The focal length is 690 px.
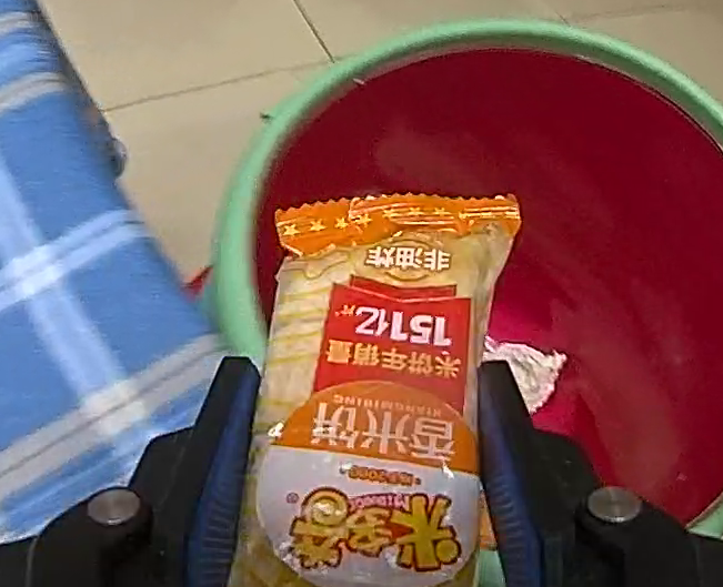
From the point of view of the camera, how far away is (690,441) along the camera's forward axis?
29.9 cm

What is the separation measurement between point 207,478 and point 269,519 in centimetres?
1.6

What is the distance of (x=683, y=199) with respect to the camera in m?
0.313

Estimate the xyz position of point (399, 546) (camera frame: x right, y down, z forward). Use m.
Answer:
(0.005, 0.037, 0.093)

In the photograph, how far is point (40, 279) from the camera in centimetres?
17.8

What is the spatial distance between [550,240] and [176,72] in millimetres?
740

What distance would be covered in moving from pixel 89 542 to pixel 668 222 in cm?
32.6

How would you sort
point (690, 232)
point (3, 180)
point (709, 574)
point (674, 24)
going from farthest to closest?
point (674, 24) > point (690, 232) > point (3, 180) > point (709, 574)

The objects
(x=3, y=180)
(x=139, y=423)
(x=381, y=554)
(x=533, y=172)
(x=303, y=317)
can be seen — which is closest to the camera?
(x=381, y=554)

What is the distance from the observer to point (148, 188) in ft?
2.811

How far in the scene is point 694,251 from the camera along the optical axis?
1.043 ft

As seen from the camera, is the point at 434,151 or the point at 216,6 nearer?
the point at 434,151

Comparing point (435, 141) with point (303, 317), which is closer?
point (303, 317)

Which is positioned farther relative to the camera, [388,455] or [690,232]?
[690,232]

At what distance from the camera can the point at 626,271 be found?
0.374 m

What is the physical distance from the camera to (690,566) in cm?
6.6

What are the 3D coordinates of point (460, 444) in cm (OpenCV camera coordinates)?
(1.5, 2.4, 10.3)

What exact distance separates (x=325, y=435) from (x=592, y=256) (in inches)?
12.92

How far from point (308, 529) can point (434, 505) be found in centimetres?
1.9

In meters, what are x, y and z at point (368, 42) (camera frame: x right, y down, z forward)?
(0.010, -0.412, 1.072)

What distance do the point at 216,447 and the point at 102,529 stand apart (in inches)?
0.87

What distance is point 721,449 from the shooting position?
263 mm

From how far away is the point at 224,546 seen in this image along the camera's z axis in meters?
0.089
